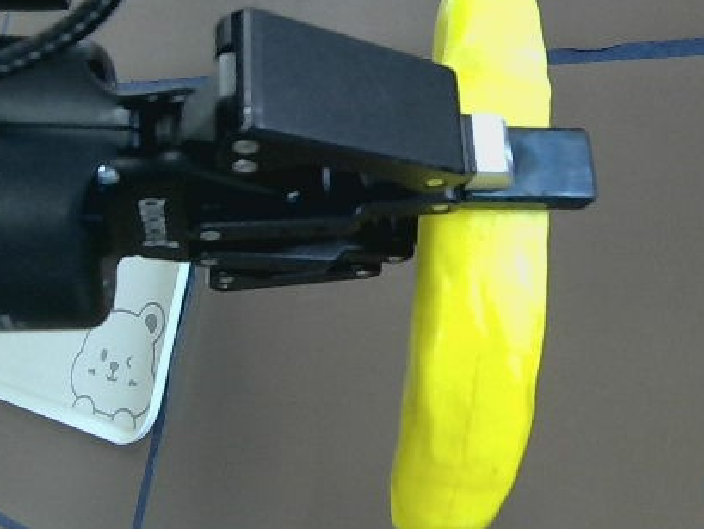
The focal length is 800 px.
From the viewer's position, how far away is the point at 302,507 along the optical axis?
1.730 ft

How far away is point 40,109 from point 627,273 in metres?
0.328

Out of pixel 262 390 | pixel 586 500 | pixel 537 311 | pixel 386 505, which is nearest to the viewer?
pixel 537 311

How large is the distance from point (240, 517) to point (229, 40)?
1.480ft

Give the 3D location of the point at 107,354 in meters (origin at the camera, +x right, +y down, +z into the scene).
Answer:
(-0.206, 0.075, 0.680)

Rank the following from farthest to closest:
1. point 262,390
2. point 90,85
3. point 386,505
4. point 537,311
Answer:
point 262,390, point 386,505, point 537,311, point 90,85

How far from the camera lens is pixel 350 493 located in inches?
19.95

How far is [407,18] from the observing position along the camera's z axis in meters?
0.549

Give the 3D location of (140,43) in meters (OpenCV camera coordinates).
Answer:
(-0.199, -0.207, 0.743)

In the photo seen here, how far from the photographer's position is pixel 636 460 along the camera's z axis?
0.405 metres

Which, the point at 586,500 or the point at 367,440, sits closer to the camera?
the point at 586,500

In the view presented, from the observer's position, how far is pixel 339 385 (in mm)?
527

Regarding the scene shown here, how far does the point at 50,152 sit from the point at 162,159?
0.083 feet

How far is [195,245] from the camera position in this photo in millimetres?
209

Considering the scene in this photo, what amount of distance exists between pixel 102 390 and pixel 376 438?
11.11 inches

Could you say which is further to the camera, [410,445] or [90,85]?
[410,445]

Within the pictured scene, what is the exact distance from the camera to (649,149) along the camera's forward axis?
1.403 ft

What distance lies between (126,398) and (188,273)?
0.380ft

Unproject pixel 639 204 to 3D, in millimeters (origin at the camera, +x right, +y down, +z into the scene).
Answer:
(155, -33, 426)

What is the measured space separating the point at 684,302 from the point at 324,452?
245mm

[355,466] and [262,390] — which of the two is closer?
[355,466]

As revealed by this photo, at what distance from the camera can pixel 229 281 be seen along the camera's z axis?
0.243 m

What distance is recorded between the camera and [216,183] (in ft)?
0.628
